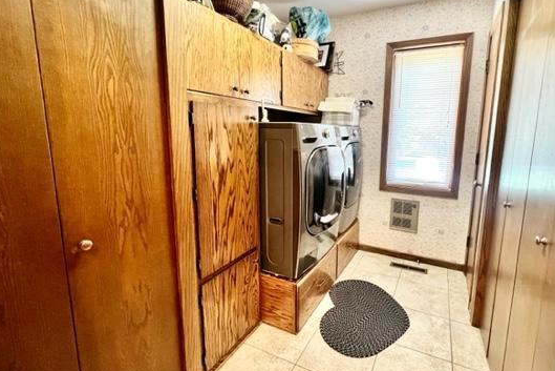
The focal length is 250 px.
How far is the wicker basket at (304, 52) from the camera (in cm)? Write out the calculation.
Edges: (290, 42), (319, 54)
Physical size ≈ 25.7 cm
Apparent size = sqrt((319 - 290)^2 + (54 - 42)^2) = 31 px
Depth = focal length * physical size / apparent size = 250 * 25.7 / 31 = 207.3 cm
